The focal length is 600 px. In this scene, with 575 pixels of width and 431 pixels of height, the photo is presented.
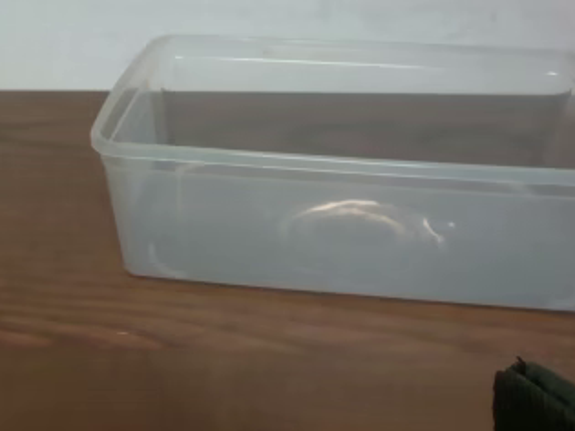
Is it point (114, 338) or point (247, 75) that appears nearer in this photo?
point (114, 338)

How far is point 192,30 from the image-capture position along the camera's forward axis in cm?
56.7

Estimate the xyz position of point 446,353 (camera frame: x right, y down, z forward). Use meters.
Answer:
(0.082, 0.073, 0.333)

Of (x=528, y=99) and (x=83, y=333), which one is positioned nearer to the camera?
(x=83, y=333)

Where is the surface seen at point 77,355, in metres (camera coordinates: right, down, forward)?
(-0.112, 0.074, 0.306)

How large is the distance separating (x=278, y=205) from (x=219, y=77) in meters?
0.18

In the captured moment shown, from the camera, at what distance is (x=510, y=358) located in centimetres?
33.3

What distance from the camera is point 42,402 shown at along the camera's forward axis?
28.1 centimetres

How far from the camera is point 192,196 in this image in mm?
314

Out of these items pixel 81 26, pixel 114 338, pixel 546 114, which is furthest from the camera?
pixel 81 26

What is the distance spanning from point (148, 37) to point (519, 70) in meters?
0.33

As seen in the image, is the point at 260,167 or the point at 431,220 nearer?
the point at 260,167

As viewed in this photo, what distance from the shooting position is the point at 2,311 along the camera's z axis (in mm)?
327

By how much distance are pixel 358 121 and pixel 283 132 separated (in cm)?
6.0

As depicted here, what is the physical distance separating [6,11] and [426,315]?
473mm

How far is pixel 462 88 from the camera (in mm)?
461

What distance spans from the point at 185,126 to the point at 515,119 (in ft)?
0.84

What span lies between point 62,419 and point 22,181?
0.756 feet

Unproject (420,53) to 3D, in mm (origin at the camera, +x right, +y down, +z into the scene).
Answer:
(96, -119, 447)

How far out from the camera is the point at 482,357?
13.10 inches

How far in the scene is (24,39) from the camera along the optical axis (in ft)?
1.83

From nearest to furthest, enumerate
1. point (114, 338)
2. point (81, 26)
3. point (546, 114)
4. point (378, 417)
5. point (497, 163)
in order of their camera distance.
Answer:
point (378, 417), point (114, 338), point (546, 114), point (497, 163), point (81, 26)

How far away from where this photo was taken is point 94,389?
0.29 m
